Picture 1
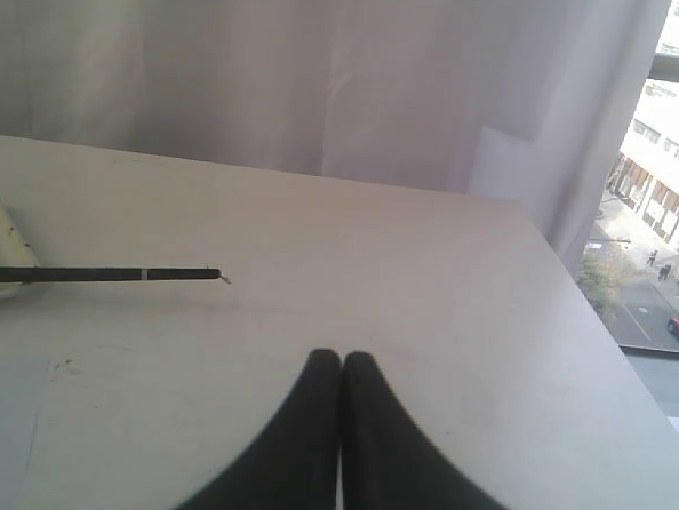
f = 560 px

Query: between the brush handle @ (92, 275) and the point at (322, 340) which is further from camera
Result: The brush handle @ (92, 275)
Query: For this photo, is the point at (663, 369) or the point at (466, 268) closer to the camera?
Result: The point at (466, 268)
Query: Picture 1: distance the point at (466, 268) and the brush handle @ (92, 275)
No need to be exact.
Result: 34 centimetres
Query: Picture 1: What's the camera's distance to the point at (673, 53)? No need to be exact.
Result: 117 centimetres
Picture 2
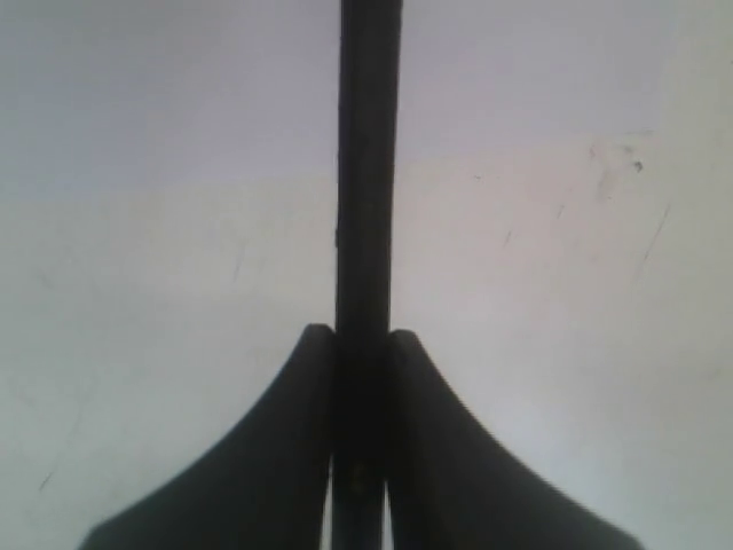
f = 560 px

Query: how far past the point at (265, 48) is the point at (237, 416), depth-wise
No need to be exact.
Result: 4 centimetres
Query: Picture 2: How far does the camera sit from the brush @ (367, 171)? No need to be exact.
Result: 10 centimetres
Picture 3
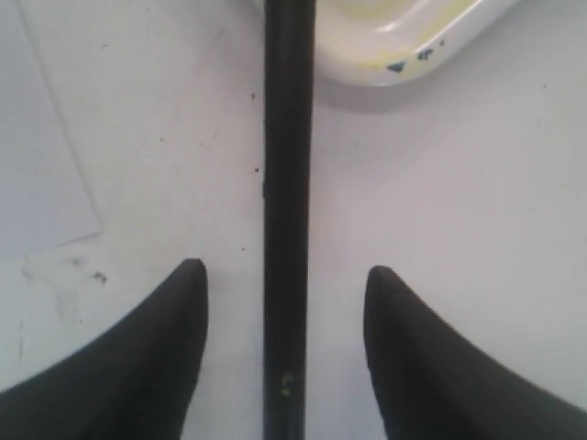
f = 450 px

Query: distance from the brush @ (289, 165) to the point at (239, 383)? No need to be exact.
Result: 7 centimetres
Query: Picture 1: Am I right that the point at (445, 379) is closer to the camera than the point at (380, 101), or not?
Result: Yes
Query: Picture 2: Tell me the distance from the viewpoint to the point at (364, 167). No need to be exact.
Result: 10 centimetres
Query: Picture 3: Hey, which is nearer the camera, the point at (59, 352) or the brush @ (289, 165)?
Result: The brush @ (289, 165)
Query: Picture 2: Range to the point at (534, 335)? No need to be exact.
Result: 21 centimetres
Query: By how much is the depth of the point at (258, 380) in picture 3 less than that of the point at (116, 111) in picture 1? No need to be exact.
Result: 60 centimetres
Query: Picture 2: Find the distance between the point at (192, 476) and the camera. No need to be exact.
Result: 7 centimetres
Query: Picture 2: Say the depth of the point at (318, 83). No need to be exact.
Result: 17 centimetres
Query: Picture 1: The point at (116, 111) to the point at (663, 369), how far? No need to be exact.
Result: 158 centimetres
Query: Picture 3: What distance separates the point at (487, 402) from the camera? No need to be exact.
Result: 7 centimetres
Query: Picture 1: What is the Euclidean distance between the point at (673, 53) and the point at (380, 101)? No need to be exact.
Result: 82 centimetres
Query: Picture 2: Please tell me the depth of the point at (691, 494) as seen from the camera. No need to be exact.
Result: 25 centimetres
